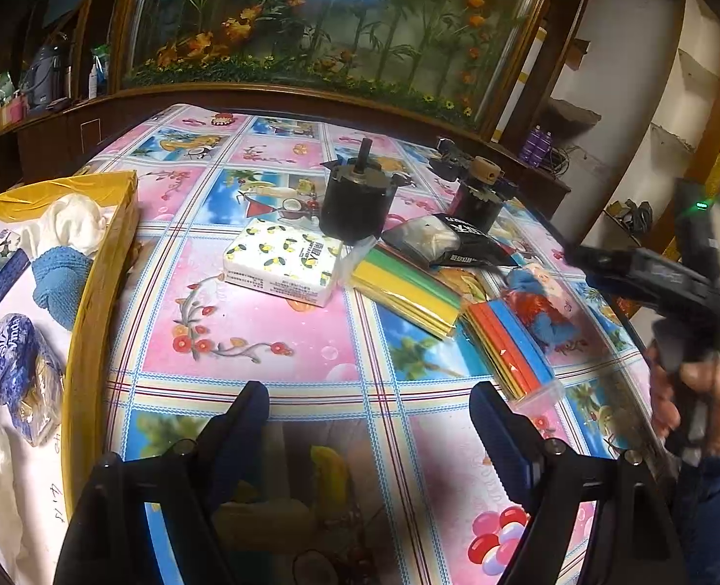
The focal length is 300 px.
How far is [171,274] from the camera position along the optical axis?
0.604 ft

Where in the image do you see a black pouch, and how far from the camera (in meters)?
[447, 239], 0.244 meters

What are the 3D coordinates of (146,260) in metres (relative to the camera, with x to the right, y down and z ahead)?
(-0.163, -0.026, 0.186)

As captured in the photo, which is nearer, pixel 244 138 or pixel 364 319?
pixel 364 319

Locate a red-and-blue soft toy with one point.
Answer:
(540, 311)

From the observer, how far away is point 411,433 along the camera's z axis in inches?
5.93

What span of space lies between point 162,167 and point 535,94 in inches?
68.05

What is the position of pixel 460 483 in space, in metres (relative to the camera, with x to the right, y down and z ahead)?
(0.054, 0.104, 0.132)

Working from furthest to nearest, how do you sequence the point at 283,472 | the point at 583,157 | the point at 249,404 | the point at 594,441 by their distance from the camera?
the point at 583,157 → the point at 594,441 → the point at 283,472 → the point at 249,404

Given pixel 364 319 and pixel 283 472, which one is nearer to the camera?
pixel 283 472

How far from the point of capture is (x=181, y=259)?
197mm

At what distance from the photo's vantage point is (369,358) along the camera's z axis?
0.595 ft

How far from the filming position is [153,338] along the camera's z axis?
14.6 cm

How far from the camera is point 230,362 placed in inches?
6.02

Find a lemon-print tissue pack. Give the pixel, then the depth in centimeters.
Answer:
(285, 261), 18.5 centimeters

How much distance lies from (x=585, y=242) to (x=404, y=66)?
118.6 cm

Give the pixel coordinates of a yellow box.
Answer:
[85, 324]

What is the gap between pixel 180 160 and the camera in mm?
312

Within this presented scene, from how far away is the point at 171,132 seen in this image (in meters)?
0.365

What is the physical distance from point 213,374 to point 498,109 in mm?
1625

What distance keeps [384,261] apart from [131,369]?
189 millimetres
